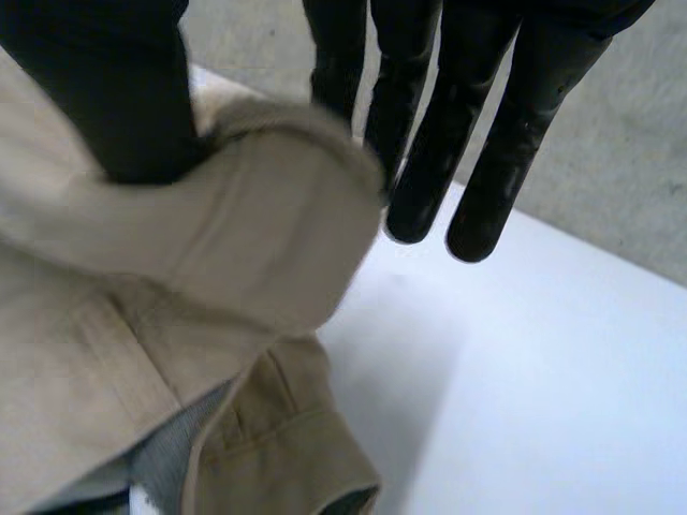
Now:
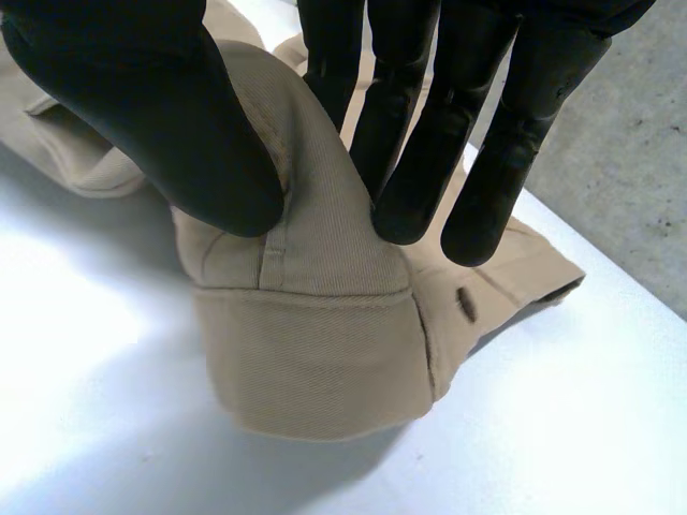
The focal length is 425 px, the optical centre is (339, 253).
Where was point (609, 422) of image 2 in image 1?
[490, 341]
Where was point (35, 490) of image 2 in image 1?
out of view
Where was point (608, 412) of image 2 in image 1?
[488, 333]
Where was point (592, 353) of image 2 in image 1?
[467, 284]
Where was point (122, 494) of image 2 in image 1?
out of view
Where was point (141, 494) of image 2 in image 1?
out of view
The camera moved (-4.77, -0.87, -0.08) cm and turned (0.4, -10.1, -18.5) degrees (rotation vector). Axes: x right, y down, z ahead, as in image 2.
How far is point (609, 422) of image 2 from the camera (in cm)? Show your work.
Same point in image 1: (490, 341)
Lens distortion: small
Corrected for the turn = (490, 341) rotated by (-0.4, 10.1, 18.5) degrees = (539, 410)
Parallax in x = 539 − 609 = -70 px
Pixels from centre = 539 − 339 = 200 px
Depth = (focal length × move right − pixels from centre × move ahead) ÷ parallax = (425 × (-4.77) − 200 × (-0.08)) ÷ (-70) = (-2027.25 − (-16)) ÷ (-70) = -2011.25 ÷ (-70) = 28.7 cm
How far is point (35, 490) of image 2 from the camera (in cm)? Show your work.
Same point in image 1: out of view, so can't triangulate
Depth ≈ 12.6 cm
